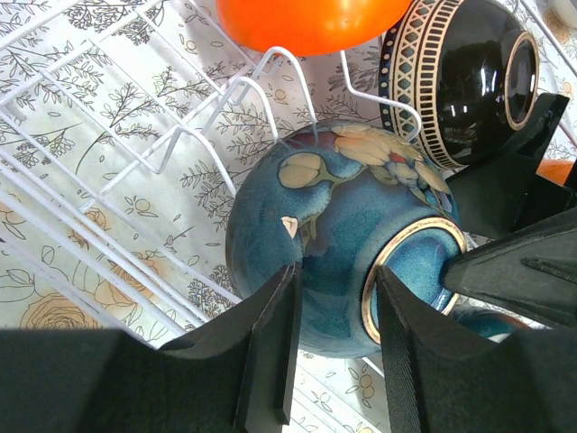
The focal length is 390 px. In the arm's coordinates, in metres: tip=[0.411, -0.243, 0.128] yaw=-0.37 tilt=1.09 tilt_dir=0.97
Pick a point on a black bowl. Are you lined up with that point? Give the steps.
Black bowl: pixel (460, 51)
Spot straight below the gripper: (336, 269)
Gap right in the image ≈ 0.071 m
Gap up in the image ≈ 0.113 m
Image right, in the arm's axes = (cos(yaw), sin(yaw)) = (cos(-0.37), sin(-0.37)) = (0.932, -0.362)
Image up, in the arm's axes = (-sin(yaw), cos(yaw)) = (0.362, 0.932)
Move = gap right × image right + gap up × image up = 0.071 × (0.932, -0.362) + 0.113 × (0.362, 0.932) = (0.107, 0.080) m
New position = tip + move = (0.411, -0.243) + (0.107, 0.080) = (0.518, -0.163) m
Length of the move = √(0.107² + 0.080²) = 0.134 m
Lined up (within 0.02 m)? 0.134 ≥ 0.02, so no
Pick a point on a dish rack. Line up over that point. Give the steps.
Dish rack: pixel (62, 203)
Spot straight below the gripper: (336, 269)
Gap right in the image ≈ -0.116 m
Gap up in the image ≈ 0.037 m
Image right, in the arm's axes = (cos(yaw), sin(yaw)) = (cos(-0.37), sin(-0.37)) = (0.932, -0.362)
Image up, in the arm's axes = (-sin(yaw), cos(yaw)) = (0.362, 0.932)
Move = gap right × image right + gap up × image up = -0.116 × (0.932, -0.362) + 0.037 × (0.362, 0.932) = (-0.095, 0.076) m
New position = tip + move = (0.411, -0.243) + (-0.095, 0.076) = (0.316, -0.167) m
Length of the move = √((-0.095)² + 0.076²) = 0.122 m
Lined up to begin with (within 0.02 m)? 0.122 ≥ 0.02, so no
